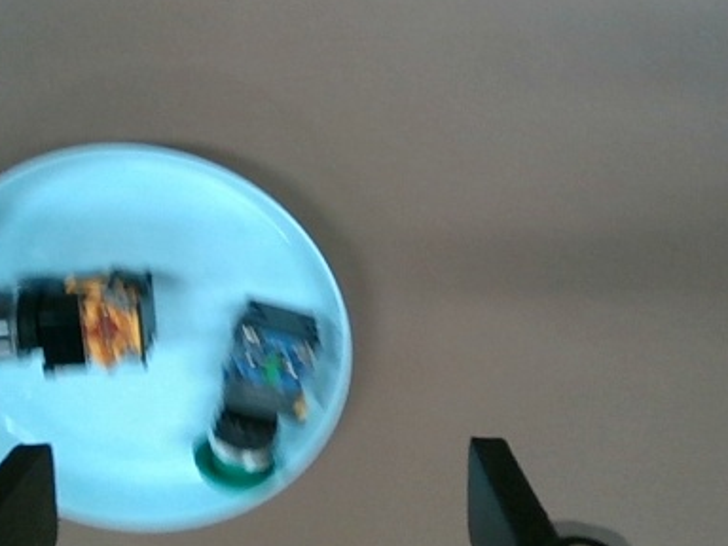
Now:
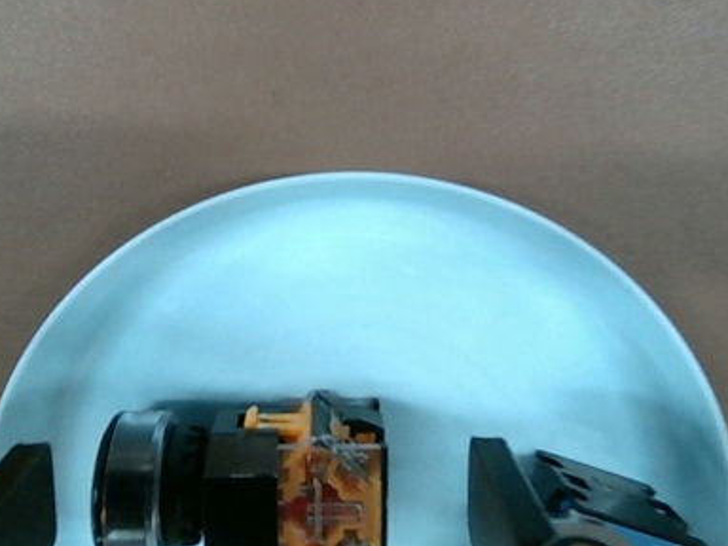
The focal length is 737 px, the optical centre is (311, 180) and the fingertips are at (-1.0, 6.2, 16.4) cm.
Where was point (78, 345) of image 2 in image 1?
out of view
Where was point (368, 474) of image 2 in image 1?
[132, 316]
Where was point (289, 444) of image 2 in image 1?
[88, 301]
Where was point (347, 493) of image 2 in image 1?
[122, 326]
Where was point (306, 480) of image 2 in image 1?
[99, 319]
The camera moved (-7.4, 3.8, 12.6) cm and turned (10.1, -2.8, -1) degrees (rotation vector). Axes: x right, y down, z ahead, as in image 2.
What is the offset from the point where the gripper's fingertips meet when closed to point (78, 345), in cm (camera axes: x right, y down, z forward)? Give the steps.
In image 1: out of view, so can't triangulate
Depth ≈ 18.3 cm
Right of the camera = (x − centre x) × depth ÷ focal length = (78 − 311) × 18.3 ÷ 737 = -5.8 cm
Down from the camera = (y − centre y) × depth ÷ focal length = (345 − 180) × 18.3 ÷ 737 = 4.1 cm
From the fingertips = (right, down, depth) − fingertips = (-5.8, 4.1, 18.3) − (-1.0, 6.2, 16.4) = (-4.8, -2.1, 1.9) cm
Would the fingertips close on that exact spot? no
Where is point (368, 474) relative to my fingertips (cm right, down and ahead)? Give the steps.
In image 1: (132, 316)
Lens distortion: small
With the camera's turn undone = (132, 316) rotated by (-10.1, 2.8, 1) degrees = (158, 451)
Shift in x = 158 − 368 = -210 px
Pixels from centre = 158 − 311 = -153 px
Depth = (focal length × move right − pixels from centre × move ahead) ÷ shift = (737 × (-7.4) − (-153) × 12.6) ÷ (-210) = (-5453.8 − (-1927.8)) ÷ (-210) = -3526 ÷ (-210) = 16.8 cm
Right of the camera = (x − centre x) × depth ÷ focal length = (368 − 311) × 16.8 ÷ 737 = 1.3 cm
Down from the camera = (y − centre y) × depth ÷ focal length = (474 − 180) × 16.8 ÷ 737 = 6.7 cm
From the fingertips = (right, down, depth) − fingertips = (1.3, 6.7, 16.8) − (-1.0, 6.2, 16.4) = (2.3, 0.5, 0.4) cm
Would the fingertips close on that exact spot? maybe
